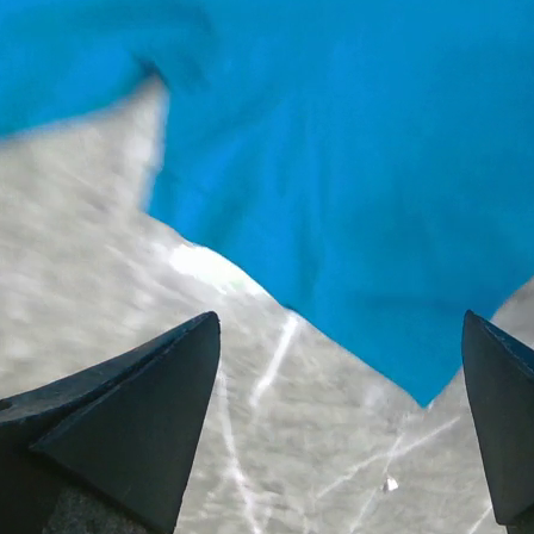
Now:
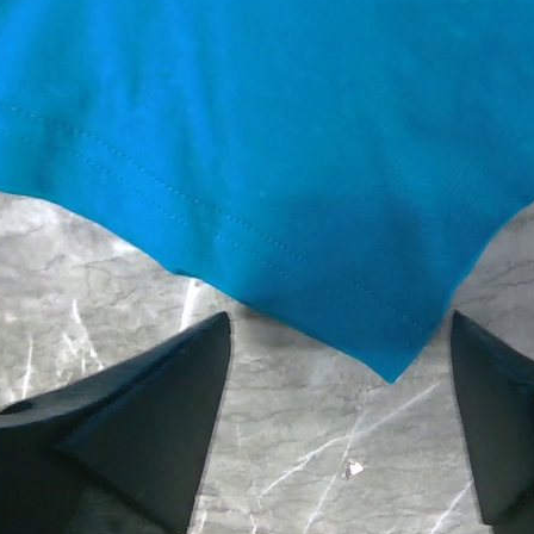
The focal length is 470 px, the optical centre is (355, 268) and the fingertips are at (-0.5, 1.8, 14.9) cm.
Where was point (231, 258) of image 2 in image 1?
[322, 299]
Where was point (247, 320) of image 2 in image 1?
[326, 348]
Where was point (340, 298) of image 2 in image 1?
[391, 337]
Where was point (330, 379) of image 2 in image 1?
[380, 403]
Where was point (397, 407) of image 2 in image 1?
[428, 433]
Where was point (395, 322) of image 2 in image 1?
[429, 358]
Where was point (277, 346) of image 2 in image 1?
[344, 370]
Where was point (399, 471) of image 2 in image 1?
[427, 493]
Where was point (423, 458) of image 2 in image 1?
[447, 483]
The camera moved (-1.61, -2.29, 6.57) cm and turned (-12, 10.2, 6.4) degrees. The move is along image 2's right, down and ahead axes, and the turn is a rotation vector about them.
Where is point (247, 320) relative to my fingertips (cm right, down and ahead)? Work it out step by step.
In image 1: (326, 348)
Lens distortion: small
With the camera's turn undone = (326, 348) rotated by (12, -10.2, -6.4) degrees = (245, 257)
Disparity in y = 257 - 320 = -63 px
Pixels from centre = 257 - 268 = -11 px
Depth = (focal length * move down - pixels from centre * move ahead) / disparity = (470 * (-2.29) - (-11) * 6.57) / (-63) = (-1076.3 - (-72.27)) / (-63) = -1004.03 / (-63) = 15.9 cm
Right of the camera = (x - centre x) * depth / focal length = (247 - 355) * 15.9 / 470 = -3.7 cm
Down from the camera = (y - centre y) * depth / focal length = (320 - 268) * 15.9 / 470 = 1.8 cm
Offset = (right, down, depth) - fingertips = (-3.7, 1.8, 15.9) - (-0.5, 1.8, 14.9) = (-3.2, 0.0, 1.0) cm
Between the fingers? maybe
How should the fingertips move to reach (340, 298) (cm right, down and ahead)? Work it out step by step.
In image 1: (391, 337)
Lens distortion: small
With the camera's turn undone = (391, 337) rotated by (12, -10.2, -6.4) degrees = (309, 238)
Disparity in y = 238 - 298 = -60 px
Pixels from centre = 238 - 268 = -30 px
Depth = (focal length * move down - pixels from centre * move ahead) / disparity = (470 * (-2.29) - (-30) * 6.57) / (-60) = (-1076.3 - (-197.1)) / (-60) = -879.2 / (-60) = 14.7 cm
Right of the camera = (x - centre x) * depth / focal length = (340 - 355) * 14.7 / 470 = -0.5 cm
Down from the camera = (y - centre y) * depth / focal length = (298 - 268) * 14.7 / 470 = 0.9 cm
Offset = (right, down, depth) - fingertips = (-0.5, 0.9, 14.7) - (-0.5, 1.8, 14.9) = (0.0, -0.9, -0.2) cm
Between the fingers? maybe
